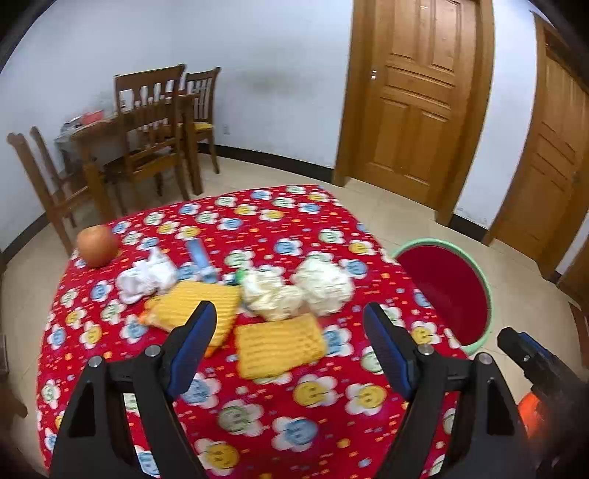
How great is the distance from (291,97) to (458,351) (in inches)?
71.56

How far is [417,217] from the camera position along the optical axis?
1.483 m

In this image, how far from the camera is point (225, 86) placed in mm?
1643

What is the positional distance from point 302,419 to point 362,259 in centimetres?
22.6

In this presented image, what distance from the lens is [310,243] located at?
1.115 ft

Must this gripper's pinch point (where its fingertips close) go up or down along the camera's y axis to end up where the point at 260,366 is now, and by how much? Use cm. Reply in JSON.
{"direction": "down", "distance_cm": 7.5}

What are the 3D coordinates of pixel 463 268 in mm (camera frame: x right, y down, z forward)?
(355, 50, 369)

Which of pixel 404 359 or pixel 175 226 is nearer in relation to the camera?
pixel 404 359

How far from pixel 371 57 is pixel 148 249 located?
1.835 metres

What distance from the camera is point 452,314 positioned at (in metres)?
0.405

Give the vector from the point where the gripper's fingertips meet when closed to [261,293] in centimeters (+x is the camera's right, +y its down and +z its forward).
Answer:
(-2.9, 1.2, 8.3)

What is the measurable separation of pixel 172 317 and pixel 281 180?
167.9 centimetres

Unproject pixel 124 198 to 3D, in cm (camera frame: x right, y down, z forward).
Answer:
(-134.1, -36.4, 142.3)

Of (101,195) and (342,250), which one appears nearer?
(342,250)

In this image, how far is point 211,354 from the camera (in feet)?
0.641

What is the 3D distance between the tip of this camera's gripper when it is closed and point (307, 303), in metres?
0.105

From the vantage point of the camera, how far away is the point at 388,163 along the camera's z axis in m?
1.628

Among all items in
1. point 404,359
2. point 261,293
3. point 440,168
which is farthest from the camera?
point 440,168

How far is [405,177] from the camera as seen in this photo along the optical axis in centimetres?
160.9

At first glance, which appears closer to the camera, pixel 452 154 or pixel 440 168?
pixel 452 154

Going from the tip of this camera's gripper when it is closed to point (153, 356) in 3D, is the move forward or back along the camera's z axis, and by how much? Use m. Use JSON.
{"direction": "back", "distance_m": 0.066}

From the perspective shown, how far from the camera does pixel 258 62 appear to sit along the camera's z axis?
1.390m

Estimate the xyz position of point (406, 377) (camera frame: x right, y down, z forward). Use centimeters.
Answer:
(4.0, 4.7, 6.2)

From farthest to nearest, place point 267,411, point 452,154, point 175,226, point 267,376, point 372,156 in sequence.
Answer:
point 372,156 > point 452,154 > point 175,226 > point 267,376 > point 267,411

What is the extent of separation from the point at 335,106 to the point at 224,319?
1.625 m

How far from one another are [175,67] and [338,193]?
138.0 centimetres

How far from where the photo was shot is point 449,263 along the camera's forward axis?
39.2cm
